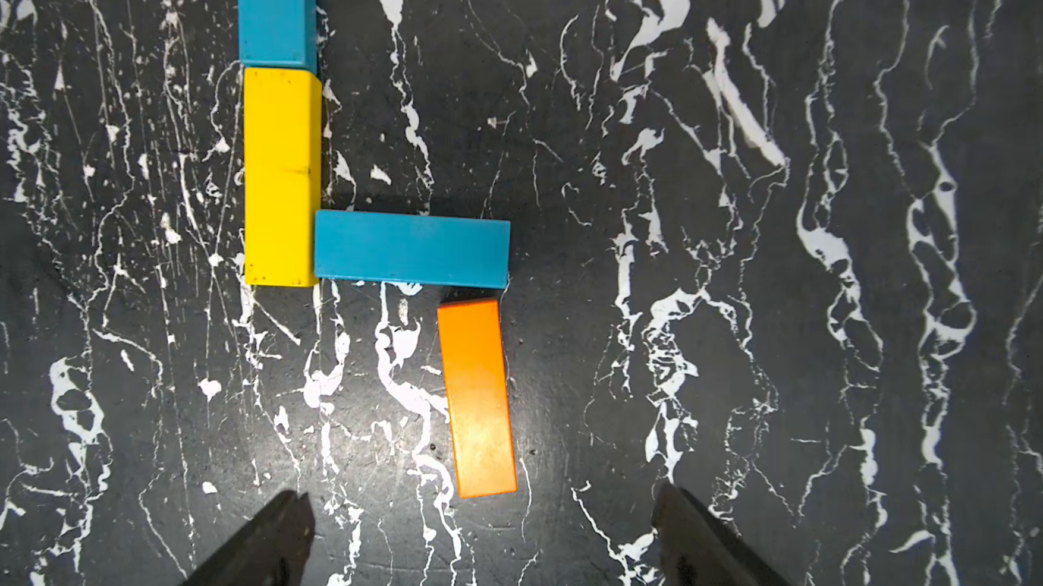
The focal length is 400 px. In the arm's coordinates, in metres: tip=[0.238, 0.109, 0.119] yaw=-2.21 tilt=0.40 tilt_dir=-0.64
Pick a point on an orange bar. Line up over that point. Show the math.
Orange bar: at (478, 399)
Where the gripper would land: (487, 380)
Offset right in the picture ~ -0.003 m
Offset up in the picture ~ -0.009 m
Picture right, in the arm's axes = (cos(yaw), sin(yaw)) = (cos(-2.21), sin(-2.21)) = (-0.597, -0.803)
Picture up, in the arm's axes = (-sin(yaw), cos(yaw)) = (0.803, -0.597)
Move = offset right * picture right + offset up * picture up = -0.003 * (-0.597, -0.803) + (-0.009) * (0.803, -0.597) = (-0.005, 0.008) m
Goal = tip + move = (0.238, 0.109) + (-0.005, 0.008) = (0.233, 0.117) m
Distance to move = sqrt((-0.005)**2 + 0.008**2) = 0.009 m
Lined up to begin with (within 0.02 m)? 0.009 < 0.02, so yes
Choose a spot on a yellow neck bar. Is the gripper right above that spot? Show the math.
Yellow neck bar: at (282, 176)
Where the gripper would land: (487, 380)
Offset right in the picture ~ -0.093 m
Offset up in the picture ~ 0.089 m
Picture right, in the arm's axes = (cos(yaw), sin(yaw)) = (cos(-2.21), sin(-2.21)) = (-0.597, -0.803)
Picture up, in the arm's axes = (-sin(yaw), cos(yaw)) = (0.803, -0.597)
Move = offset right * picture right + offset up * picture up = -0.093 * (-0.597, -0.803) + 0.089 * (0.803, -0.597) = (0.127, 0.022) m
Goal = tip + move = (0.238, 0.109) + (0.127, 0.022) = (0.365, 0.131) m
Distance to move = sqrt(0.127**2 + 0.022**2) = 0.129 m
Lined up (within 0.02 m)? 0.129 >= 0.02, so no
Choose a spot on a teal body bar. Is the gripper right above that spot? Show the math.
Teal body bar: at (413, 251)
Where the gripper would land: (487, 380)
Offset right in the picture ~ -0.035 m
Offset up in the picture ~ 0.057 m
Picture right, in the arm's axes = (cos(yaw), sin(yaw)) = (cos(-2.21), sin(-2.21)) = (-0.597, -0.803)
Picture up, in the arm's axes = (-sin(yaw), cos(yaw)) = (0.803, -0.597)
Move = offset right * picture right + offset up * picture up = -0.035 * (-0.597, -0.803) + 0.057 * (0.803, -0.597) = (0.067, -0.006) m
Goal = tip + move = (0.238, 0.109) + (0.067, -0.006) = (0.305, 0.103) m
Distance to move = sqrt(0.067**2 + (-0.006)**2) = 0.067 m
Lined up (within 0.02 m)? 0.067 >= 0.02, so no
